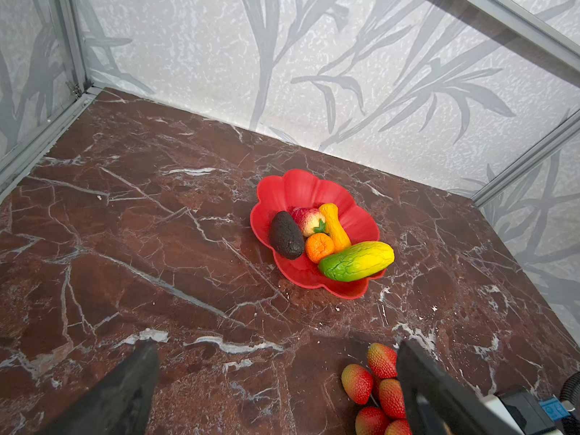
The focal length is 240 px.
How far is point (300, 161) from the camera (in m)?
0.612
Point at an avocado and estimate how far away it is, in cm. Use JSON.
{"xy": [286, 239], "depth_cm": 38.5}
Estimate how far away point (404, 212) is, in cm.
63.6
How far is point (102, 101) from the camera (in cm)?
49.5
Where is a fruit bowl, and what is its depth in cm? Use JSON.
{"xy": [295, 189], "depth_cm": 49.9}
